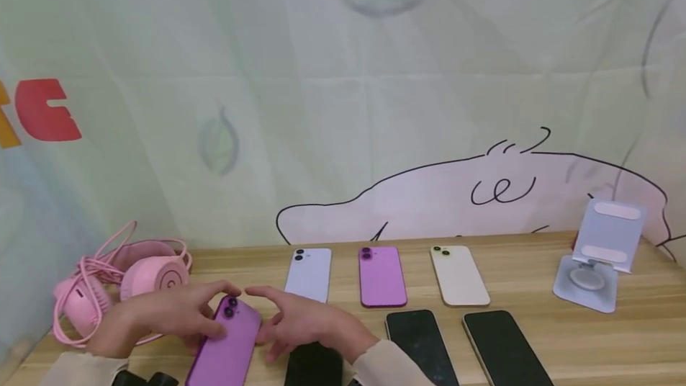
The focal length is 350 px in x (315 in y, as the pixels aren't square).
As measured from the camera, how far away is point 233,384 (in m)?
0.410

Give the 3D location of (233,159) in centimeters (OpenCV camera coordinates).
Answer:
(-17.5, -5.9, 57.1)

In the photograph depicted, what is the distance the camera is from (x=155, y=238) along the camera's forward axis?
0.626 m

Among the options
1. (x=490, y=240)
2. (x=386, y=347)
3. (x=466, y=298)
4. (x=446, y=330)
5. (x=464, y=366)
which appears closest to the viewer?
(x=386, y=347)

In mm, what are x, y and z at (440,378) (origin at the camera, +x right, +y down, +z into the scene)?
(122, 258, 433)

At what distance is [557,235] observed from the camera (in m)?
0.660

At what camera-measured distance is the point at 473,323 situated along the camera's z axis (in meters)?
0.482

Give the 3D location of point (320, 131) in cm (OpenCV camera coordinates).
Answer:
(-3.5, -10.6, 55.1)

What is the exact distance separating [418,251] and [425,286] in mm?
90

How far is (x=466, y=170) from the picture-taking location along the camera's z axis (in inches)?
23.88

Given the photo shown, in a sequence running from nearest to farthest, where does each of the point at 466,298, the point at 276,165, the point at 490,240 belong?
the point at 466,298 < the point at 276,165 < the point at 490,240

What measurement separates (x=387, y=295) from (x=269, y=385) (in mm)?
214

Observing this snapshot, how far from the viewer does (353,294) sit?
54.5 cm

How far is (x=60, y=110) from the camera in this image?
517 millimetres

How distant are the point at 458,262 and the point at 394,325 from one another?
0.184m

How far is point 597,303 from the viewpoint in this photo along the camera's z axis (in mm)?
510

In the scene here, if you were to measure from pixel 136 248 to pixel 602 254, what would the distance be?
2.443 ft

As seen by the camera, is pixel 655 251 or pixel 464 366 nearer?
pixel 464 366

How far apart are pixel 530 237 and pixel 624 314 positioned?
202 mm

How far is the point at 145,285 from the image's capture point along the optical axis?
18.45 inches

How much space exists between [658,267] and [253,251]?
697 mm

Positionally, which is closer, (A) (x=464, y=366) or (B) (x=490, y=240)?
(A) (x=464, y=366)

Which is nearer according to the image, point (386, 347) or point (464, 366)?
point (386, 347)
